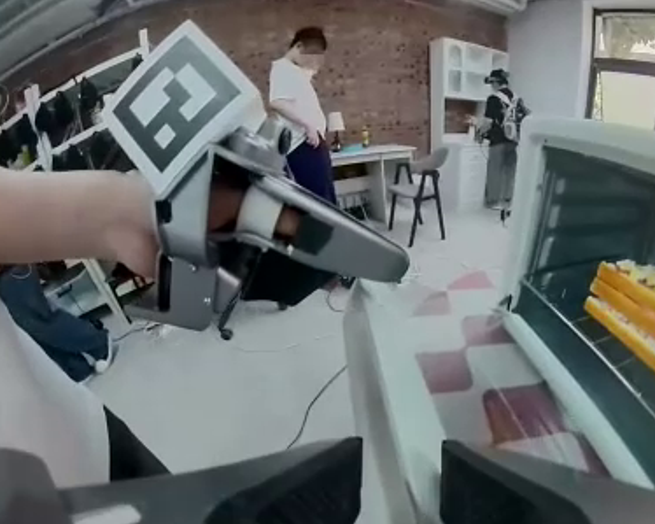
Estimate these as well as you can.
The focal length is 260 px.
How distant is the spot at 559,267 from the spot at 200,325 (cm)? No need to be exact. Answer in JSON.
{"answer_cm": 38}
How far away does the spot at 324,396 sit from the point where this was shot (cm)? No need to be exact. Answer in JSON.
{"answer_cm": 106}
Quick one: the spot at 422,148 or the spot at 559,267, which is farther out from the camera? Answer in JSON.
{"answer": "spot at 422,148"}
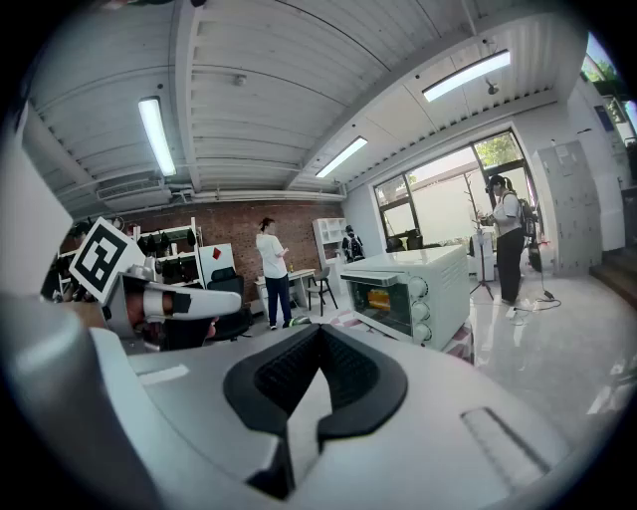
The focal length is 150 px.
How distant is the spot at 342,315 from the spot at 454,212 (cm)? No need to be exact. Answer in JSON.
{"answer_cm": 317}
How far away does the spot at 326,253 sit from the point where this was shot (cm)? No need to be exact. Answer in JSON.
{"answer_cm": 394}
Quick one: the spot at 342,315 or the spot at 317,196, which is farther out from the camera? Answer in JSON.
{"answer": "spot at 317,196"}
